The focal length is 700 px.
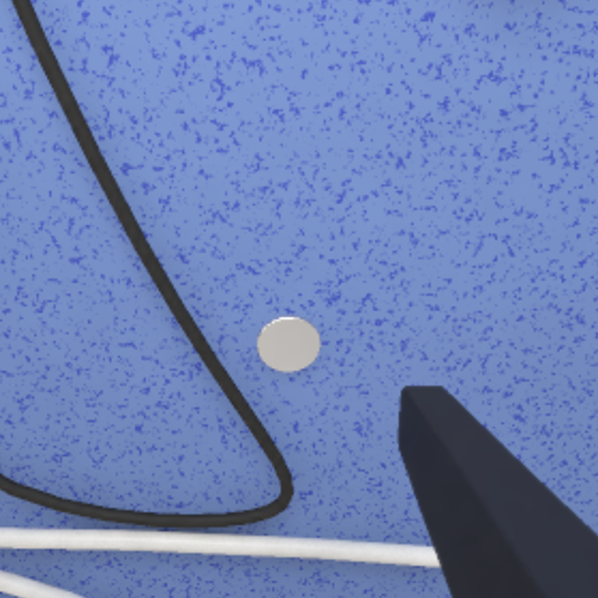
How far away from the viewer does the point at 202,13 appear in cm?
16.4

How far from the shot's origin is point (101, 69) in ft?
0.55

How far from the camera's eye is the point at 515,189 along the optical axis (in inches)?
7.67

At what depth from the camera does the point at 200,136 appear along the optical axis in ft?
0.59

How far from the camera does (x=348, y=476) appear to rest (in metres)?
0.24

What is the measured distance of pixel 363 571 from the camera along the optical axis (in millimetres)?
259

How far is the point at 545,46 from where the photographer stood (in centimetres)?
17.6

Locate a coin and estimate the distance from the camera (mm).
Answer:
(288, 344), 210 mm
